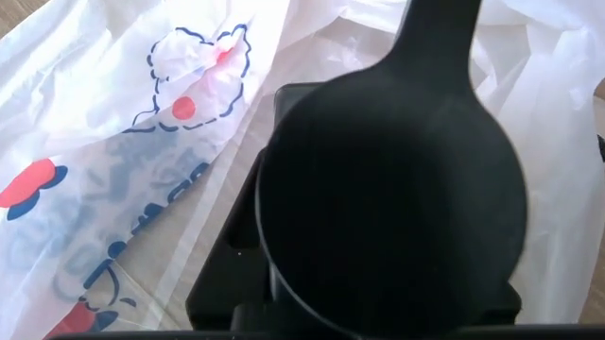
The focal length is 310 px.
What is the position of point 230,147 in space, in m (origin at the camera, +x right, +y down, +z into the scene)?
(-0.044, -0.013, 0.191)

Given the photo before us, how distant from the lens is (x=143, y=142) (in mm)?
177

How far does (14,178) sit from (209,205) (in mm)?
88

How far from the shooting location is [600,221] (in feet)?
0.495

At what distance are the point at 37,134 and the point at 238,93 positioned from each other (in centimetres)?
9.7

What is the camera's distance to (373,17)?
19.0cm

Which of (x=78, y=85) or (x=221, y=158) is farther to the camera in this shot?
(x=221, y=158)

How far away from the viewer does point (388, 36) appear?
0.211 m

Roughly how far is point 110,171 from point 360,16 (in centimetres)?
17.4

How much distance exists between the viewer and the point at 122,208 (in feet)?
0.560

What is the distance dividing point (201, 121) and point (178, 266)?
0.084m

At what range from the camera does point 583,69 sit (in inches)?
6.91

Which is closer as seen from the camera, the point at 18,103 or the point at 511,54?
the point at 18,103

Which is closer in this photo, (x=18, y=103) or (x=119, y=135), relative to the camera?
(x=18, y=103)

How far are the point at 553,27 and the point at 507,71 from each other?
35 millimetres

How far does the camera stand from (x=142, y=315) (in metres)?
0.163

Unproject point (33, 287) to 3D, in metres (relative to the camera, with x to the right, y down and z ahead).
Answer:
(-0.127, 0.057, 0.145)

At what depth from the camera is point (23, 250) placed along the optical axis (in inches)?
5.58

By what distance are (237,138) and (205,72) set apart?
43 mm

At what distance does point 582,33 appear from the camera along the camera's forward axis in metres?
0.177

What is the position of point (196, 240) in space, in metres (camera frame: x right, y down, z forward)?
(-0.060, 0.041, 0.177)
